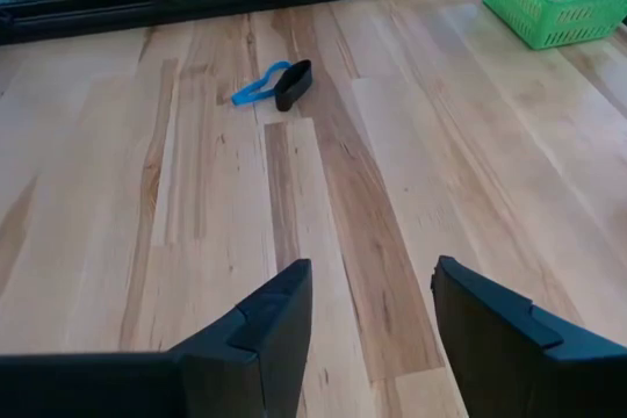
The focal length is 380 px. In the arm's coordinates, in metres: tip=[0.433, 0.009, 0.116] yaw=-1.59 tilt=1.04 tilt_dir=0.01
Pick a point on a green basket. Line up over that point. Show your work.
Green basket: pixel (552, 23)
Where the gripper would land: (374, 386)
Error right in the image ≈ 0.188 m
Error up in the image ≈ 0.314 m
Image right, in the arm's axes = (cos(yaw), sin(yaw)) = (cos(-1.59), sin(-1.59)) = (-0.019, -1.000)
Image up, in the arm's axes = (-sin(yaw), cos(yaw)) = (1.000, -0.019)
Move = error right × image right + error up × image up = 0.188 × (-0.019, -1.000) + 0.314 × (1.000, -0.019) = (0.310, -0.194) m
New position = tip + move = (0.433, 0.009) + (0.310, -0.194) = (0.743, -0.185) m
Length of the move = √(0.310² + (-0.194)²) = 0.366 m
Already lined up (within 0.02 m)? 0.366 ≥ 0.02, so no
